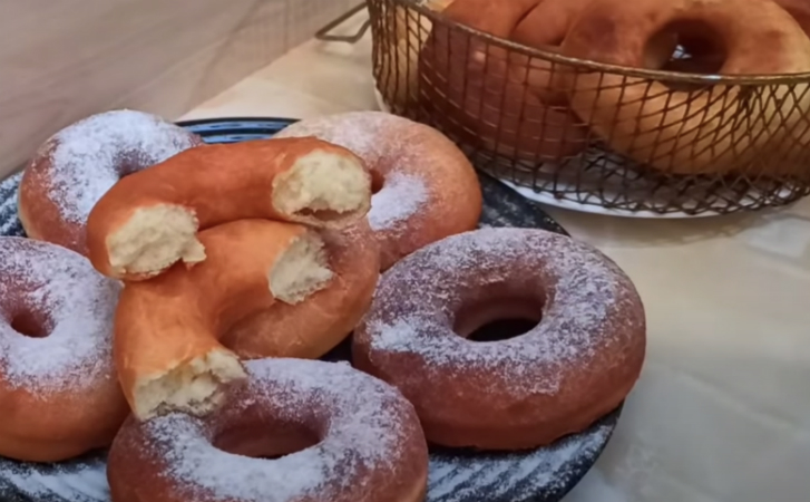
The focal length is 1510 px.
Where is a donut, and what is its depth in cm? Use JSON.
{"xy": [508, 368], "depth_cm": 47.6}
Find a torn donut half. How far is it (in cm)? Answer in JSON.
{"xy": [221, 198], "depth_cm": 48.5}
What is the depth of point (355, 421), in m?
0.457
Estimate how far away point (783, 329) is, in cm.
55.8
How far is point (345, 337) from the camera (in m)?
0.510
